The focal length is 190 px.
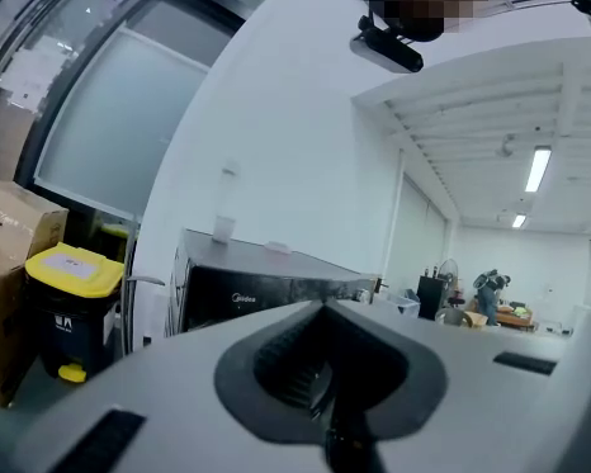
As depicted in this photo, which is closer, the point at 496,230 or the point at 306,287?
the point at 306,287

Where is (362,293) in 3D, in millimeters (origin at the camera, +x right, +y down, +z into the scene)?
(204, 184, 574)

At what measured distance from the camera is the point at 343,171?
1533 millimetres

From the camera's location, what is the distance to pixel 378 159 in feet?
5.962

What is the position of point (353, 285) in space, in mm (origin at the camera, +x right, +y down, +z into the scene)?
(166, 149, 545)

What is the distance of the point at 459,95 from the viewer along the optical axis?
107.9cm

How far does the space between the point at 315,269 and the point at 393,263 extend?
244.9cm

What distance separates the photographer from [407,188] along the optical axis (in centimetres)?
260.9

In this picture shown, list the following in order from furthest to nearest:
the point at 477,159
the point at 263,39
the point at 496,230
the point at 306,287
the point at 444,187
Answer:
1. the point at 496,230
2. the point at 444,187
3. the point at 477,159
4. the point at 263,39
5. the point at 306,287

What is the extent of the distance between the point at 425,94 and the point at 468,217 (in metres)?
4.876

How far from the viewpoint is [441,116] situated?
1.427 meters

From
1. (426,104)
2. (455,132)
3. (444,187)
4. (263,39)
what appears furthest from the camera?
(444,187)

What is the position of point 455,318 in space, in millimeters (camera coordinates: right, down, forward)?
(2099, 1209, 1992)

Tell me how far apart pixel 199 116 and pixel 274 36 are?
2.851ft

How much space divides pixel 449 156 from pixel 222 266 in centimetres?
313.0

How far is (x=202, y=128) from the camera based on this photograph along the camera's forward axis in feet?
2.984

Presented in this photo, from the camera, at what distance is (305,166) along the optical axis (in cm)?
131.5

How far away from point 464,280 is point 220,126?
20.619ft

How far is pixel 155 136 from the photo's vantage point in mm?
1009

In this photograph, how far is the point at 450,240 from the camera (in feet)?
13.977

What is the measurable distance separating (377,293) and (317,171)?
1.451 metres

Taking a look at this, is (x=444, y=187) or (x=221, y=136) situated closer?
(x=221, y=136)
